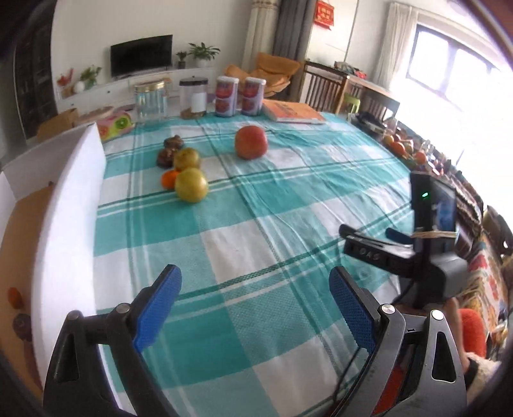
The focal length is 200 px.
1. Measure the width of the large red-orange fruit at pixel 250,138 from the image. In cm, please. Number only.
6.3
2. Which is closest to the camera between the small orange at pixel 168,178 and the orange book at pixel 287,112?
small orange
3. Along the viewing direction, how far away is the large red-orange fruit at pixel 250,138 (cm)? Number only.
35.3
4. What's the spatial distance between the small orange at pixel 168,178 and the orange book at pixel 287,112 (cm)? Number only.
47.0
